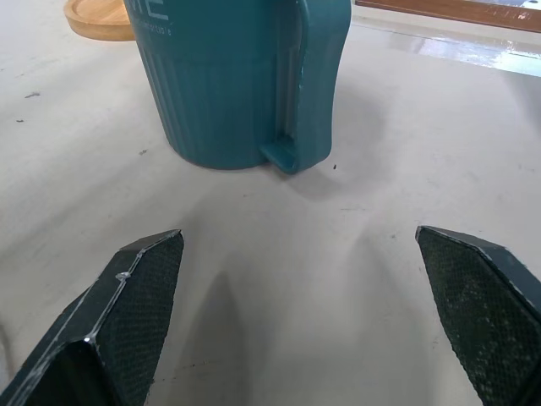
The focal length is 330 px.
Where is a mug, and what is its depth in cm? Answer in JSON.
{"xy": [240, 79], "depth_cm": 12.2}
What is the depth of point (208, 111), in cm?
13.2
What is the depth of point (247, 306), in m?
0.111
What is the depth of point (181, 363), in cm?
9.8
